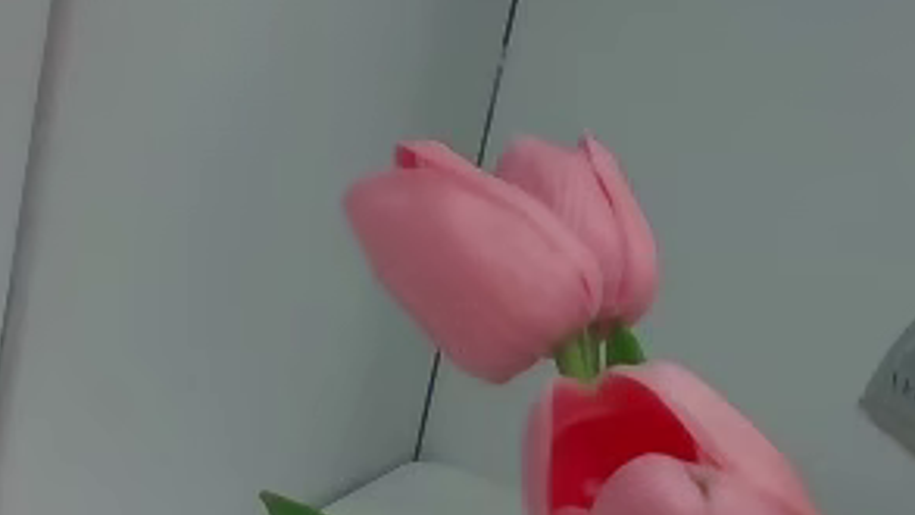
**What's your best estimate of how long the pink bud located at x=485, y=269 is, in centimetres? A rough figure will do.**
4 centimetres.

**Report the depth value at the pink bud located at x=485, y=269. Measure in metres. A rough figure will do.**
The camera is 0.32 metres from the pink bud located at x=485, y=269.

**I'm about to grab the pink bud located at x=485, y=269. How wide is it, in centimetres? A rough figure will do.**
Approximately 3 centimetres.

